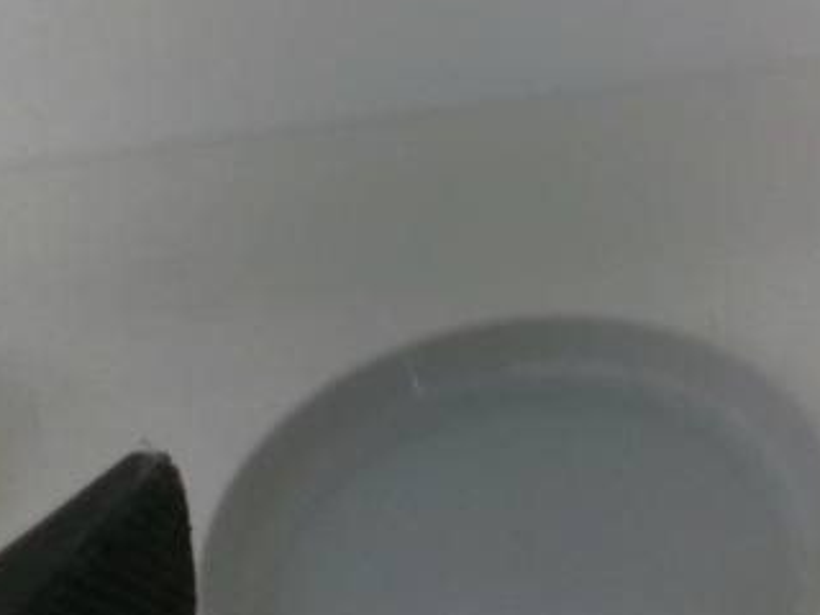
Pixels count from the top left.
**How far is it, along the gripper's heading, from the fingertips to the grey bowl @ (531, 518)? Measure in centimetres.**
20.1

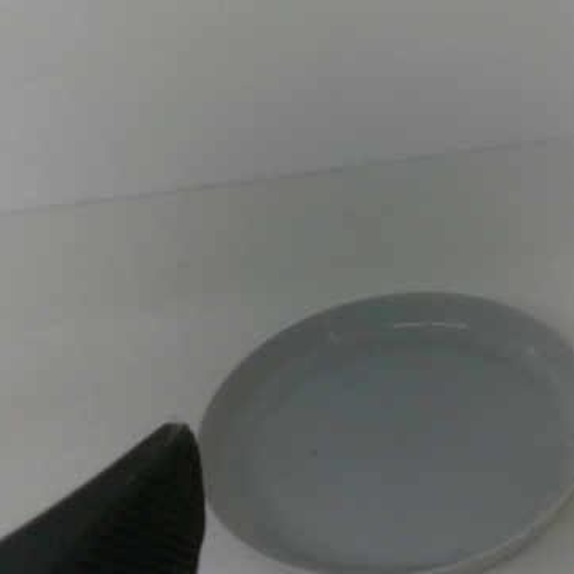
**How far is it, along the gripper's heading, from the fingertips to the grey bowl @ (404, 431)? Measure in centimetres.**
19.8

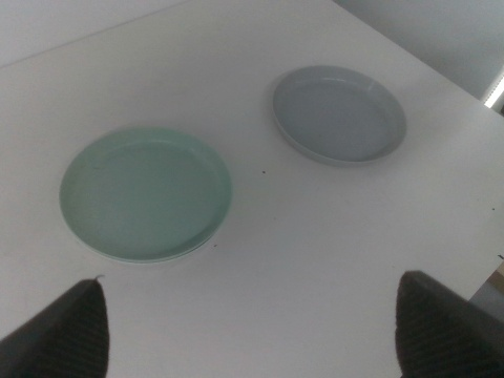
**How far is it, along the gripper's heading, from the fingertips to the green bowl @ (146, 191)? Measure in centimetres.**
40.4

